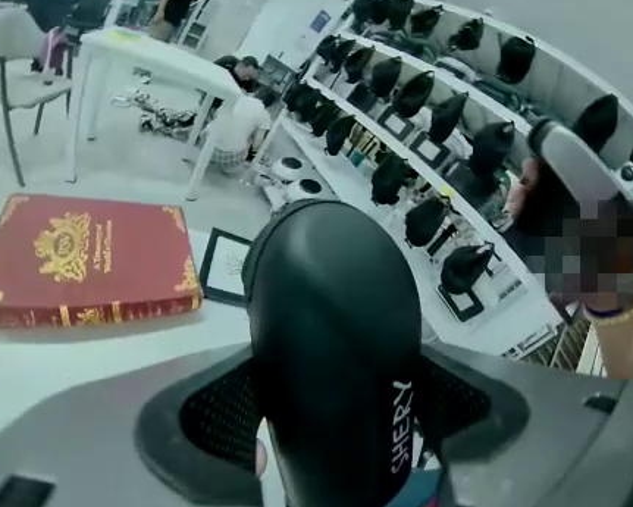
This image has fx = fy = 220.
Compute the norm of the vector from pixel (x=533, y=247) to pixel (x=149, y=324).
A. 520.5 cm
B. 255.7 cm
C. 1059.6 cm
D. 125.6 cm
D. 125.6 cm
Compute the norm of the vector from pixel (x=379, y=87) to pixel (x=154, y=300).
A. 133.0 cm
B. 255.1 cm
A. 133.0 cm
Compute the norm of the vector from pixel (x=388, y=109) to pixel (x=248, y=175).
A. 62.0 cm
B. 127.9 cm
B. 127.9 cm
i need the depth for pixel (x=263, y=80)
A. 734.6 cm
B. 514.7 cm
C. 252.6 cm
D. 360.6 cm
D. 360.6 cm
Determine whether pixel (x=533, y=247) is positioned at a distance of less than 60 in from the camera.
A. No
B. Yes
B. Yes
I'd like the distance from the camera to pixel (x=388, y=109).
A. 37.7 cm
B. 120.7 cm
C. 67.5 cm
B. 120.7 cm
